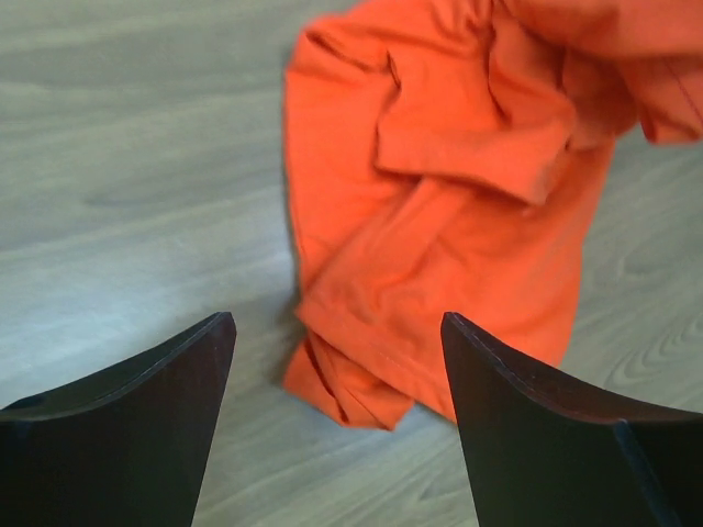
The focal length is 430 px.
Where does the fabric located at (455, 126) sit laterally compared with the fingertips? right: 7.0cm
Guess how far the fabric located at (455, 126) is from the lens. about 27.1cm
